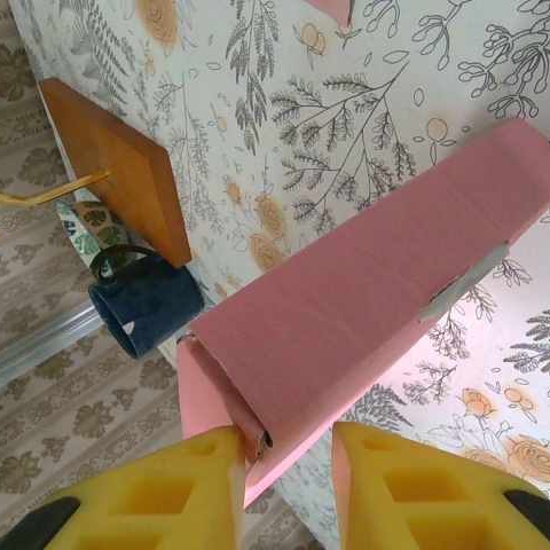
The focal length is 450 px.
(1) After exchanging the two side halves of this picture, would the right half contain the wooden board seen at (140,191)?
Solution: yes
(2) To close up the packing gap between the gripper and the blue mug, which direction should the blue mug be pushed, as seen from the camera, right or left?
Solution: right
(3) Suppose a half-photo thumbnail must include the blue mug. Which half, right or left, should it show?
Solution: left
